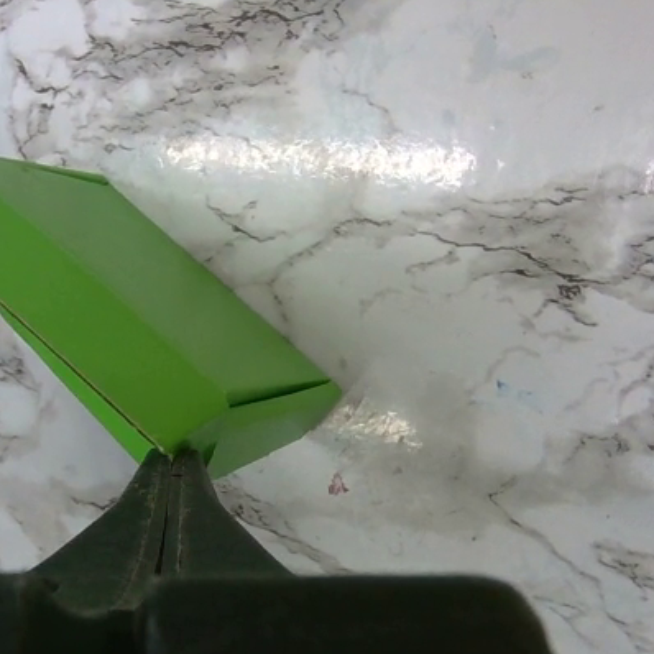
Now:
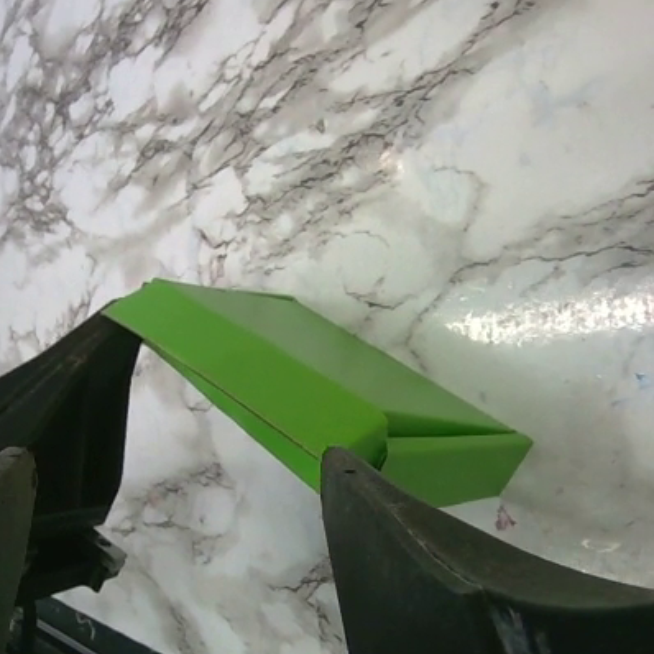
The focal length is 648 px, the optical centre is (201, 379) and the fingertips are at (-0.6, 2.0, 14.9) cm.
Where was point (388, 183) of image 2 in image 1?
[283, 86]
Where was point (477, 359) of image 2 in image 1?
[345, 323]
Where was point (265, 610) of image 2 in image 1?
[65, 521]
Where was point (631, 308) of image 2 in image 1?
[512, 316]
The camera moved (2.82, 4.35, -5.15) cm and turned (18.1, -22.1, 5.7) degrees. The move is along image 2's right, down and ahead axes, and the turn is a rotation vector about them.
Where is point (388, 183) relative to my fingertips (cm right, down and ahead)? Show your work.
Match in image 1: (283, 86)
Lens distortion: small
With the camera's turn undone = (283, 86) rotated by (-18.1, 22.1, -5.7) degrees = (522, 271)
Shift in x = 522 − 388 = 134 px
Pixels from centre = 522 − 201 = 321 px
Depth = (focal length × move right − pixels from centre × move ahead) / shift = (648 × 2.82 − 321 × (-5.15)) / 134 = (1827.36 − (-1653.15)) / 134 = 3480.51 / 134 = 26.0 cm
Right of the camera = (x − centre x) × depth / focal length = (388 − 201) × 26.0 / 648 = 7.5 cm
Down from the camera = (y − centre y) × depth / focal length = (183 − 379) × 26.0 / 648 = -7.9 cm
From the fingertips = (right, down, depth) − fingertips = (7.5, -7.9, 26.0) − (-0.6, 2.0, 14.9) = (8.1, -9.9, 11.1) cm
If I closed now, would that point be between the fingertips? no
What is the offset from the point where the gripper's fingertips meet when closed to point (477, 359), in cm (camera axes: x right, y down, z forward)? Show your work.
Match in image 1: (345, 323)
Lens distortion: small
With the camera's turn undone = (345, 323) rotated by (-18.1, 22.1, -5.7) degrees = (660, 510)
Shift in x = 660 − 477 = 183 px
Pixels from centre = 660 − 201 = 459 px
Depth = (focal length × move right − pixels from centre × move ahead) / shift = (648 × 2.82 − 459 × (-5.15)) / 183 = (1827.36 − (-2363.85)) / 183 = 4191.21 / 183 = 22.9 cm
Right of the camera = (x − centre x) × depth / focal length = (477 − 201) × 22.9 / 648 = 9.8 cm
Down from the camera = (y − centre y) × depth / focal length = (359 − 379) × 22.9 / 648 = -0.7 cm
From the fingertips = (right, down, depth) − fingertips = (9.8, -0.7, 22.9) − (-0.6, 2.0, 14.9) = (10.4, -2.7, 8.0) cm
If I closed now, would that point be between the fingertips? no
